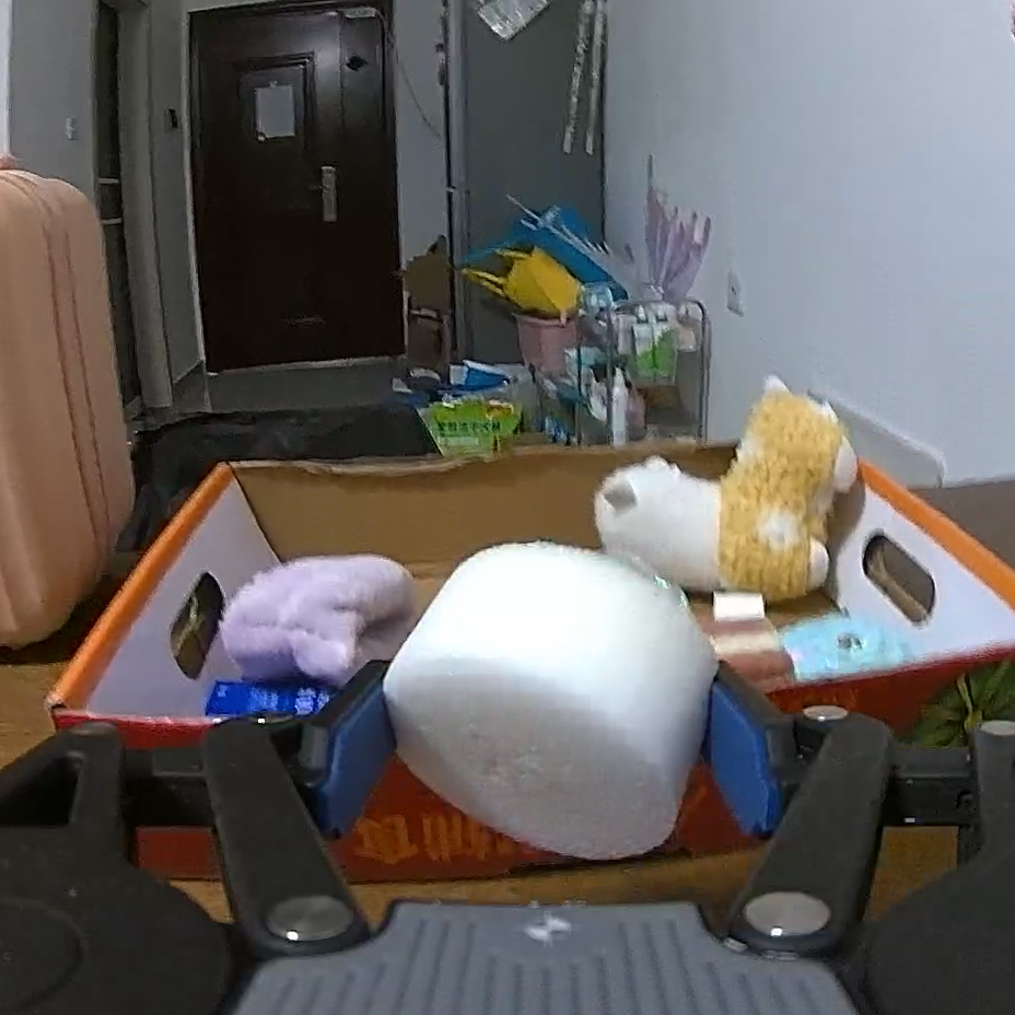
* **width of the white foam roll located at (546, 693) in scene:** 5.0 cm
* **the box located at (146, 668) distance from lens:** 25.6 cm
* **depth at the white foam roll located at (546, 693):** 11.8 cm
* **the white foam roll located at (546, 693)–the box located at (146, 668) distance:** 20.1 cm
